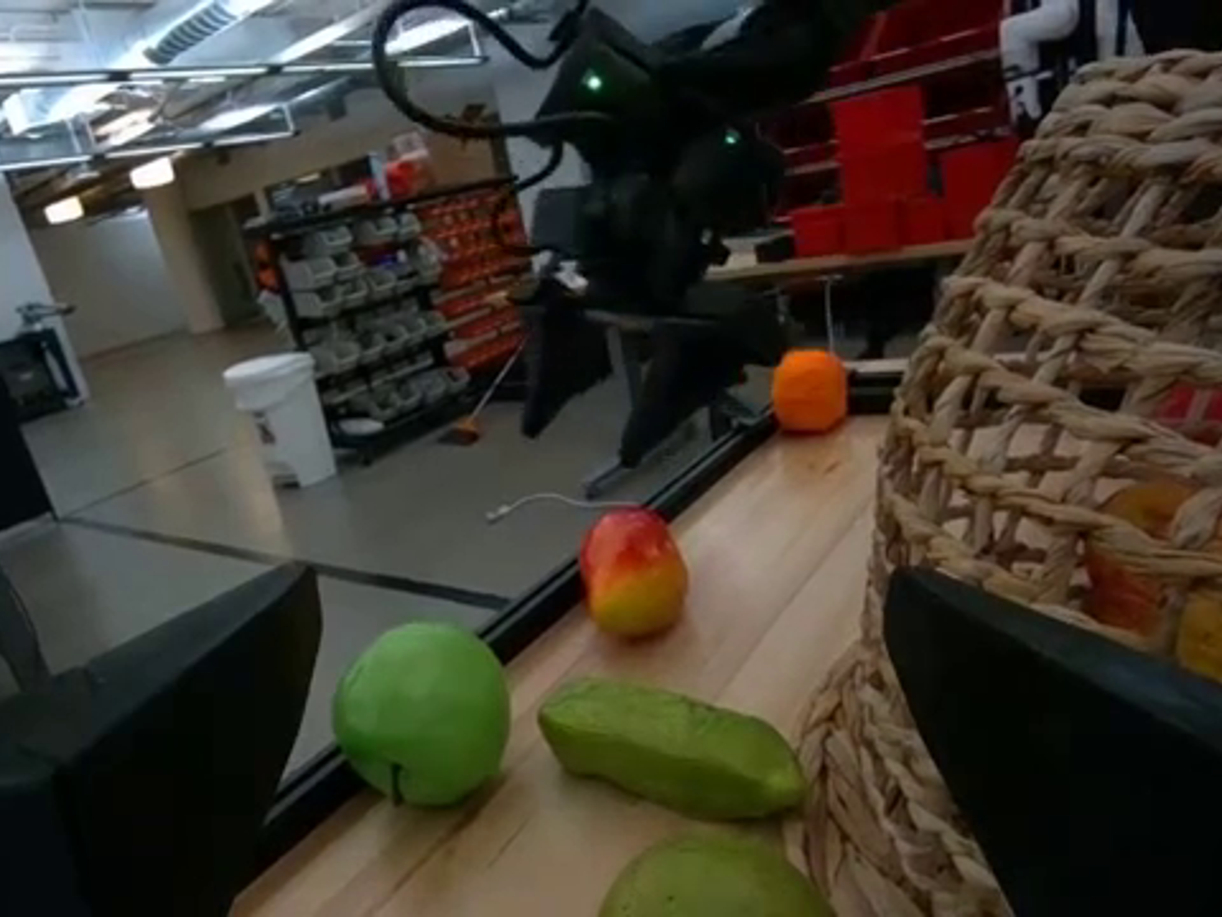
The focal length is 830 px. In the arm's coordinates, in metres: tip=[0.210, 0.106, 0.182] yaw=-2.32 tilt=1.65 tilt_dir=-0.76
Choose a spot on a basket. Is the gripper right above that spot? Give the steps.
Basket: at (1146, 289)
Going straight down, the gripper lands: below the picture
Error right in the picture ≈ 0.131 m
Error up in the picture ≈ 0.091 m
Picture right, in the arm's axes = (cos(yaw), sin(yaw)) = (cos(-2.32), sin(-2.32)) = (-0.681, -0.732)
Picture up, in the arm's axes = (-sin(yaw), cos(yaw)) = (0.732, -0.681)
Move = error right * picture right + error up * picture up = 0.131 * (-0.681, -0.732) + 0.091 * (0.732, -0.681) = (-0.023, -0.158) m
Goal = tip + move = (0.210, 0.106) + (-0.023, -0.158) = (0.187, -0.052) m
Length of the move = sqrt((-0.023)^2 + (-0.158)^2) = 0.160 m
Lined up (within 0.02 m)? 0.160 >= 0.02, so no
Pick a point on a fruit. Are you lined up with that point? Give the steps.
Fruit: at (423, 699)
Going straight down, the gripper lands: below the picture
Error right in the picture ≈ -0.092 m
Error up in the picture ≈ 0.223 m
Picture right, in the arm's axes = (cos(yaw), sin(yaw)) = (cos(-2.32), sin(-2.32)) = (-0.681, -0.732)
Picture up, in the arm's axes = (-sin(yaw), cos(yaw)) = (0.732, -0.681)
Move = error right * picture right + error up * picture up = -0.092 * (-0.681, -0.732) + 0.223 * (0.732, -0.681) = (0.226, -0.085) m
Goal = tip + move = (0.210, 0.106) + (0.226, -0.085) = (0.436, 0.021) m
Length of the move = sqrt(0.226^2 + (-0.085)^2) = 0.241 m
Lined up (within 0.02 m)? 0.241 >= 0.02, so no
